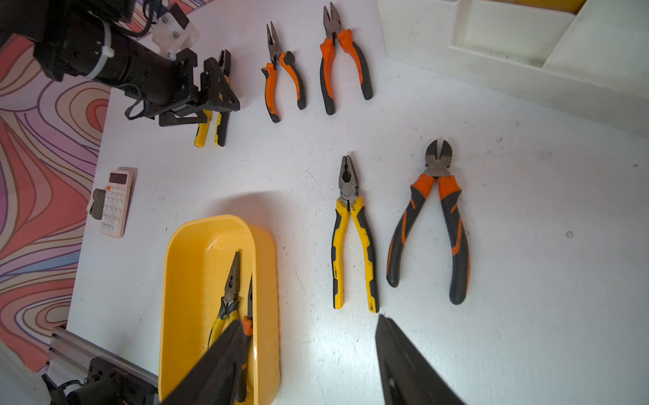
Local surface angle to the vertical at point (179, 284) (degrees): 9
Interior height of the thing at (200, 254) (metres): 0.059
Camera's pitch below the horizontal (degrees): 66
